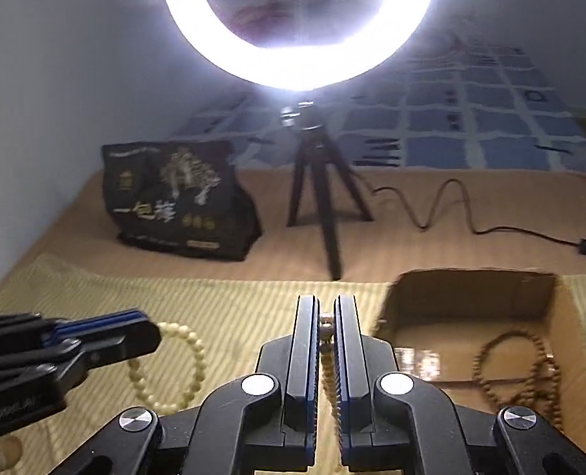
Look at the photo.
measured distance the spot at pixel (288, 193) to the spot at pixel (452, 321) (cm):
34.7
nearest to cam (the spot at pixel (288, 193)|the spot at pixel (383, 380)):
spot at pixel (383, 380)
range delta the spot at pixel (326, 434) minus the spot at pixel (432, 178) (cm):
-27.8
